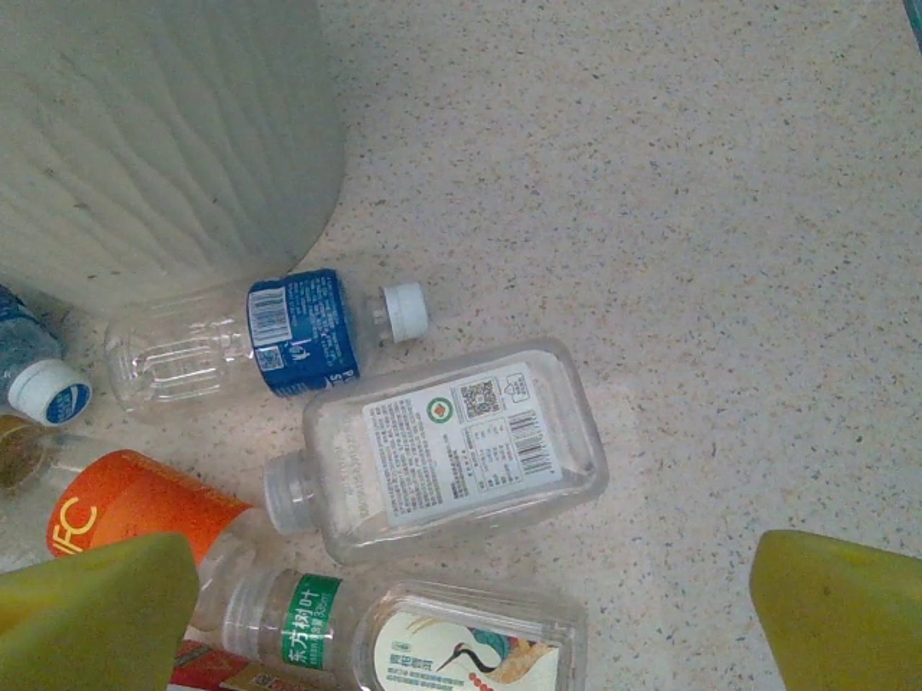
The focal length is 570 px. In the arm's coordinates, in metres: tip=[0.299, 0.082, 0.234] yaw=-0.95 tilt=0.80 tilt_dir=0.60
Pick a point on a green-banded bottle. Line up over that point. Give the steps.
Green-banded bottle: at (304, 612)
Spot straight below the gripper: (463, 553)
Error right in the picture ≈ -0.071 m
Error up in the picture ≈ -0.024 m
Picture right, in the arm's axes = (cos(yaw), sin(yaw)) = (cos(-0.95), sin(-0.95)) = (0.582, -0.813)
Picture up, in the arm's axes = (-sin(yaw), cos(yaw)) = (0.813, 0.582)
Move = error right * picture right + error up * picture up = -0.071 * (0.582, -0.813) + (-0.024) * (0.813, 0.582) = (-0.061, 0.044) m
New position = tip + move = (0.299, 0.082) + (-0.061, 0.044) = (0.238, 0.126) m
Distance to move = sqrt((-0.061)^2 + 0.044^2) = 0.075 m
Lined up before the move (within 0.02 m)? 0.075 >= 0.02, so no
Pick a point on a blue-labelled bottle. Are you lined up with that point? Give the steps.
Blue-labelled bottle: at (275, 344)
Spot straight below the gripper: (463, 553)
Error right in the picture ≈ -0.091 m
Error up in the picture ≈ 0.097 m
Picture right, in the arm's axes = (cos(yaw), sin(yaw)) = (cos(-0.95), sin(-0.95)) = (0.582, -0.813)
Picture up, in the arm's axes = (-sin(yaw), cos(yaw)) = (0.813, 0.582)
Move = error right * picture right + error up * picture up = -0.091 * (0.582, -0.813) + 0.097 * (0.813, 0.582) = (0.026, 0.130) m
New position = tip + move = (0.299, 0.082) + (0.026, 0.130) = (0.325, 0.212) m
Distance to move = sqrt(0.026^2 + 0.130^2) = 0.133 m
Lined up (within 0.02 m)? 0.133 >= 0.02, so no
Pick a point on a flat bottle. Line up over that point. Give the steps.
Flat bottle: at (448, 448)
Spot straight below the gripper: (463, 553)
Error right in the picture ≈ -0.007 m
Error up in the picture ≈ 0.048 m
Picture right, in the arm's axes = (cos(yaw), sin(yaw)) = (cos(-0.95), sin(-0.95)) = (0.582, -0.813)
Picture up, in the arm's axes = (-sin(yaw), cos(yaw)) = (0.813, 0.582)
Move = error right * picture right + error up * picture up = -0.007 * (0.582, -0.813) + 0.048 * (0.813, 0.582) = (0.035, 0.034) m
New position = tip + move = (0.299, 0.082) + (0.035, 0.034) = (0.334, 0.116) m
Distance to move = sqrt(0.035^2 + 0.034^2) = 0.049 m
Lined up before the move (within 0.02 m)? 0.049 >= 0.02, so no
